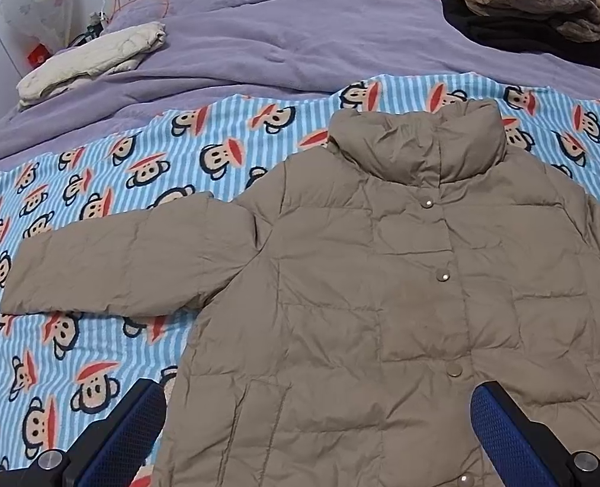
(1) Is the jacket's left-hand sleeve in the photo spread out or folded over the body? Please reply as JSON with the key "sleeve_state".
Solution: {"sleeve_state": "spread out"}
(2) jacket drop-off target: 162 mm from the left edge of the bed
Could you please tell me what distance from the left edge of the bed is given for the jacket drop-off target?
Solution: The given distance for the jacket drop-off target is 162 mm from the left edge of the bed.
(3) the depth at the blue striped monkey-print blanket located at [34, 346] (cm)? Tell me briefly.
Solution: 40.9 cm or so.
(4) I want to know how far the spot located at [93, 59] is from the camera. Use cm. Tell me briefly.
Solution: That's 75.9 cm.
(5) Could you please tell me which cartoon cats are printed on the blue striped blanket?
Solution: They are monkeys, not cats.
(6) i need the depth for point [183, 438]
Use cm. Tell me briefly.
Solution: The camera is 29.6 cm from point [183, 438].
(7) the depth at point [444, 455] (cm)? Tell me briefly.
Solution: Point [444, 455] sits about 25.0 cm away.
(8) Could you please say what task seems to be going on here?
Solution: A gripper seems to be getting ready to fold or arrange a jacket laid out on a bed.
